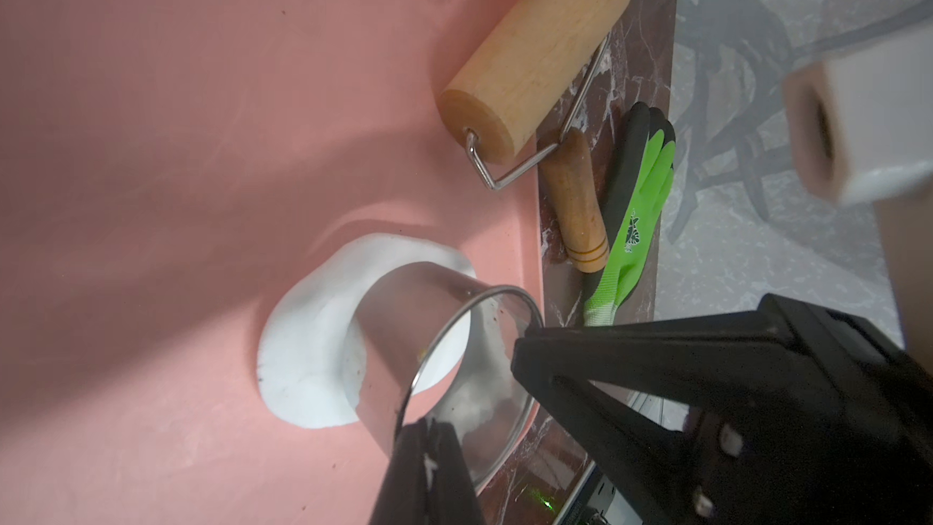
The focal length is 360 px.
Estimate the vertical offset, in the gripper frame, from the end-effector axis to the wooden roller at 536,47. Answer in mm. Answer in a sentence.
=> The TCP, moving up or down in the end effector's frame to center on the wooden roller at 536,47, needs to go 87 millimetres up.
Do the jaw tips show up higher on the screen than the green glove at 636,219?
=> Nope.
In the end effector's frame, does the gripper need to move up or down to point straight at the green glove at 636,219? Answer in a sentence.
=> In the gripper frame, the vertical direction toward the green glove at 636,219 is down.
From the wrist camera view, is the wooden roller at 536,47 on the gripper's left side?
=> Nope.
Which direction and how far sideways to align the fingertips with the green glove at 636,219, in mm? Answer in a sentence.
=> Compared with the fingertips, the green glove at 636,219 sits off to the side by 195 millimetres to the right.
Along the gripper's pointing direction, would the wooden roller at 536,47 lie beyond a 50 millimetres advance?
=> Yep.
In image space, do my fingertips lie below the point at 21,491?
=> Nope.
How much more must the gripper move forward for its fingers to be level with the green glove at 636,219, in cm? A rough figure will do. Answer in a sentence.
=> Along where the gripper points, the separation between its tips and the green glove at 636,219 is 24 centimetres.
